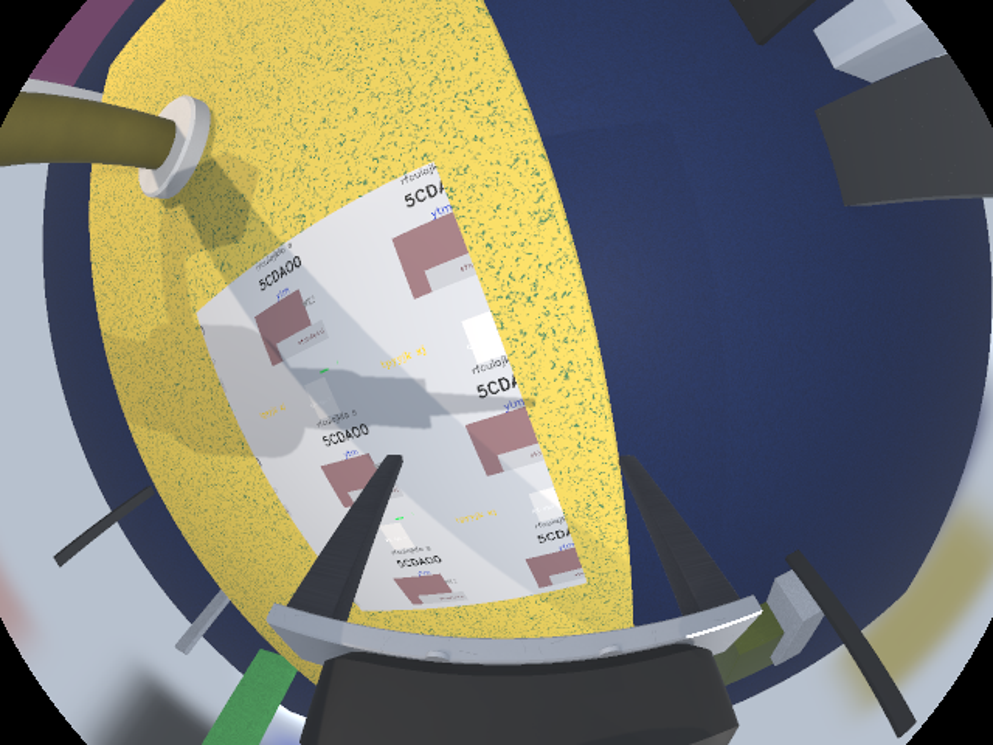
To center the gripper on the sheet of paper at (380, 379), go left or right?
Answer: left
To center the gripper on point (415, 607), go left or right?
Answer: left
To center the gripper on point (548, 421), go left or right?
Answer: right
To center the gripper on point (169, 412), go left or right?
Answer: left
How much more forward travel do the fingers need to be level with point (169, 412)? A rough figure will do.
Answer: 8 centimeters from the fingertips.
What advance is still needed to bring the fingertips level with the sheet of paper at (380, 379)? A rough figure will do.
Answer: Around 6 centimeters forward.
